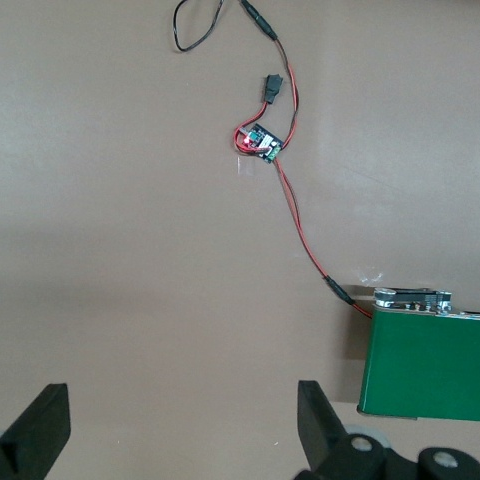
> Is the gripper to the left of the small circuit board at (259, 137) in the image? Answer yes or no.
yes
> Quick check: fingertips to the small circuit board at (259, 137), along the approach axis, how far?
39.6 centimeters
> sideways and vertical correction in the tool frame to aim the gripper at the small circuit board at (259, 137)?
right by 7.9 centimeters; up by 17.8 centimeters
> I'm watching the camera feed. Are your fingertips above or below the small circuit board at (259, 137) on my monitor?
below
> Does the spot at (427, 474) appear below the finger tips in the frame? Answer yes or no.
yes
